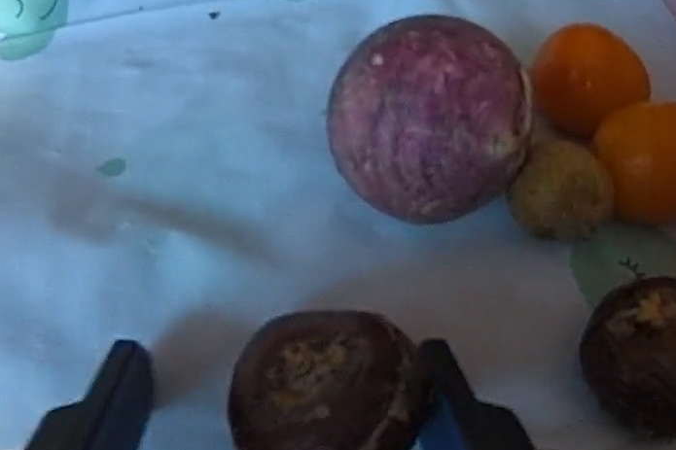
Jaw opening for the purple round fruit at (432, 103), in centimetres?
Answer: ~4.6 cm
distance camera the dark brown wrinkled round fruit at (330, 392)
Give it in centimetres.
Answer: ~9.5 cm
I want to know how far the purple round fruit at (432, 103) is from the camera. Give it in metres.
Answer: ~0.120 m
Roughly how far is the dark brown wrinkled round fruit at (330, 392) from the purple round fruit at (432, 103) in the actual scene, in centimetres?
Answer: ~6.3 cm
